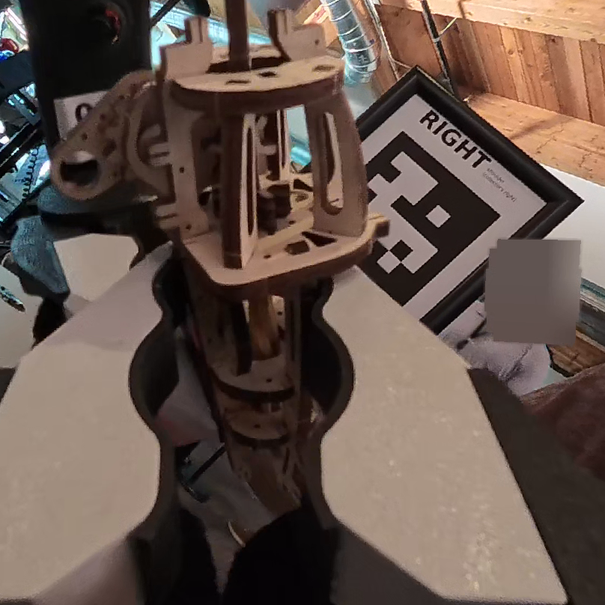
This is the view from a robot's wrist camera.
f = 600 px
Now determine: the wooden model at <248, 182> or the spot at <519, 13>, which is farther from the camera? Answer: Of the wooden model at <248, 182> and the spot at <519, 13>, the one with the larger depth is the spot at <519, 13>.
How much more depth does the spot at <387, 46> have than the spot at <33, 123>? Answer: From the viewpoint, the spot at <387, 46> is farther than the spot at <33, 123> by approximately 0.760 m.
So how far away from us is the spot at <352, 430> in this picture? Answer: Relative to the camera, the spot at <352, 430> sits at a depth of 0.085 m.
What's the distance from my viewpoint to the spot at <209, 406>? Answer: The distance from the camera to the spot at <209, 406> is 0.135 m.
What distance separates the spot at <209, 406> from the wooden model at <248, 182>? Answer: The estimated distance from the wooden model at <248, 182> to the spot at <209, 406> is 0.055 m.
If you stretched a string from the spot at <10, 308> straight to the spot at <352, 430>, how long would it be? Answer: The spot at <10, 308> and the spot at <352, 430> are 0.447 m apart.
